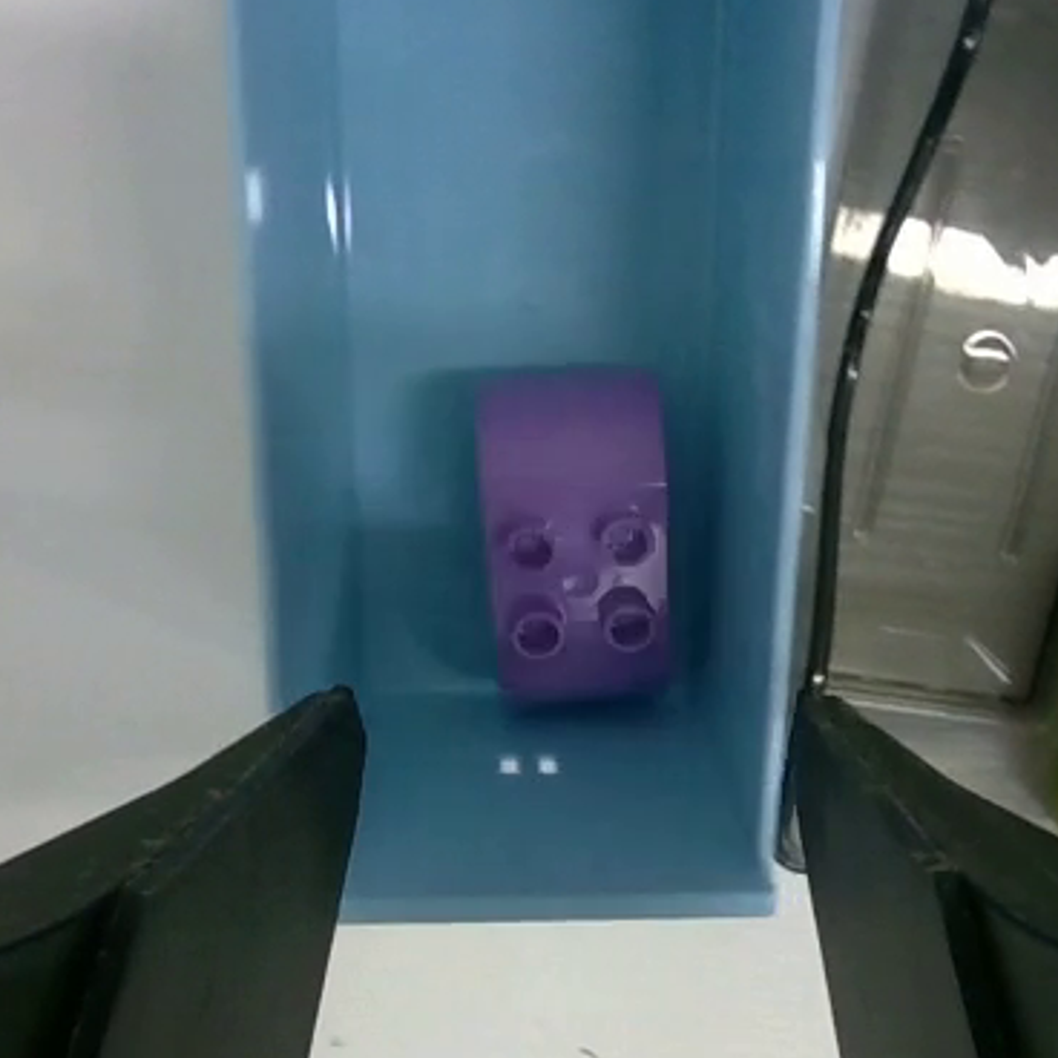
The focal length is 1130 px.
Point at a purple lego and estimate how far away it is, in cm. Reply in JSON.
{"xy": [570, 438], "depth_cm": 19.1}
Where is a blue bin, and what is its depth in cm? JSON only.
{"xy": [539, 102], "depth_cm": 19.9}
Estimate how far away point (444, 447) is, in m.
0.22
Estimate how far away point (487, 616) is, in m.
0.23
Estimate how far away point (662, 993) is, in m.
0.26
